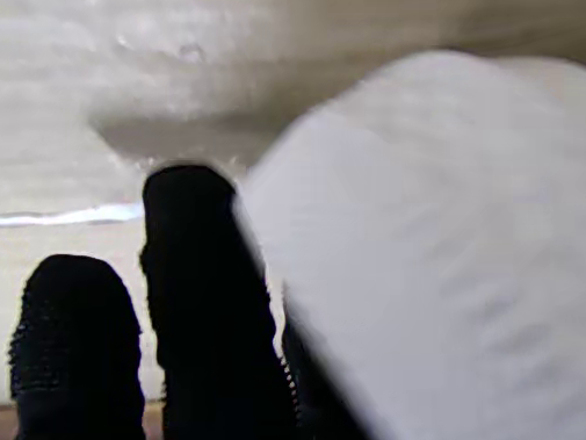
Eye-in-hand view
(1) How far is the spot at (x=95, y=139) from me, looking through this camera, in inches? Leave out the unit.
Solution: 4.6
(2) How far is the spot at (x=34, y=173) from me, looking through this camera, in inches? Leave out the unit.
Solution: 5.1
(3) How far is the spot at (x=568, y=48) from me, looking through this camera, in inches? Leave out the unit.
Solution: 3.4
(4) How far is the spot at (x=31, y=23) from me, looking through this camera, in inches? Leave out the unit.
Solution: 3.5
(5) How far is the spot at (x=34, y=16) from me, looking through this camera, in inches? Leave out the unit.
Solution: 3.4
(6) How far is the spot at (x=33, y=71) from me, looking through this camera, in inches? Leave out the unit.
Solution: 3.8
